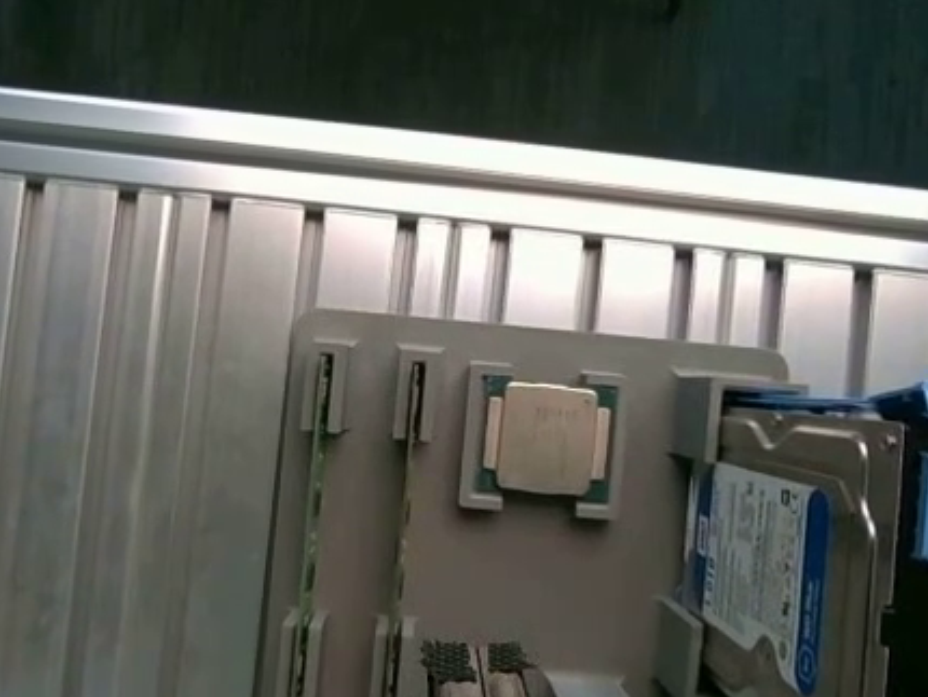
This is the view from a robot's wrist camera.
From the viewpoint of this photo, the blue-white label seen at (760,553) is 27.6 cm away.
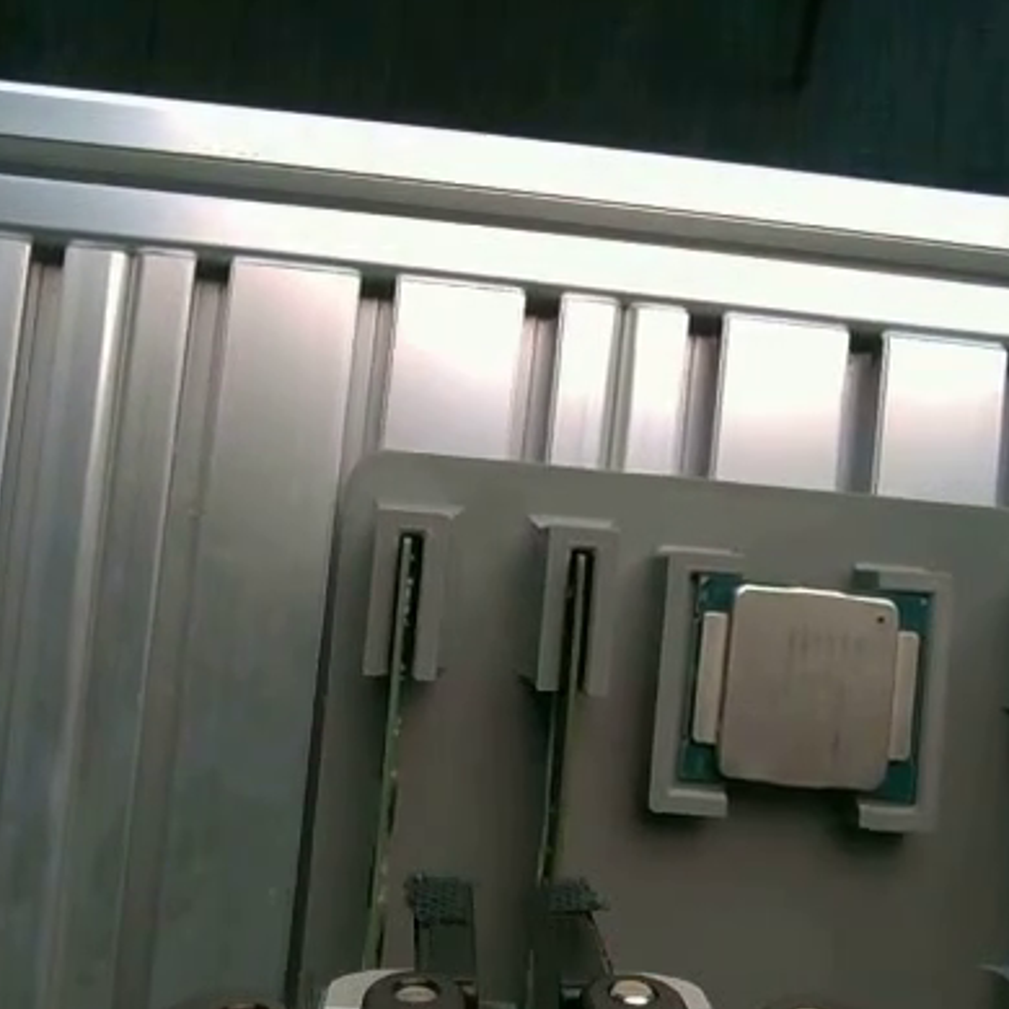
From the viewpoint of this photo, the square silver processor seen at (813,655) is 22.2 cm away.
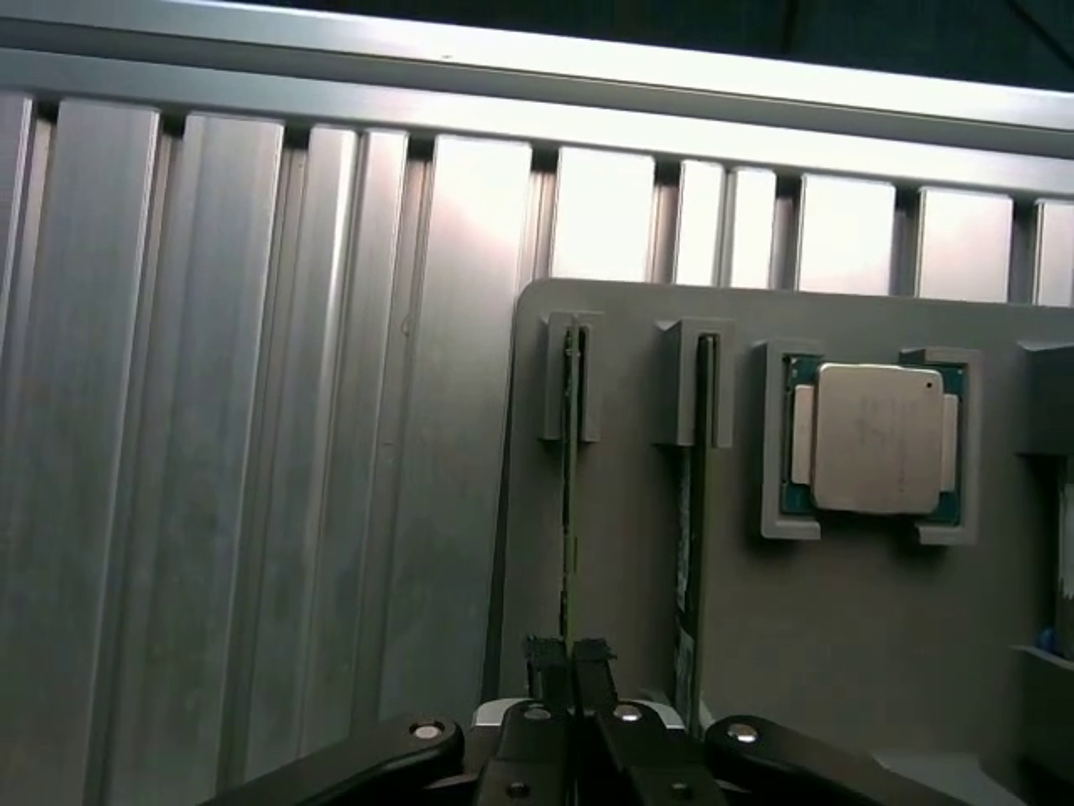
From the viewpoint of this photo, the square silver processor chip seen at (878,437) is 19.0 cm away.
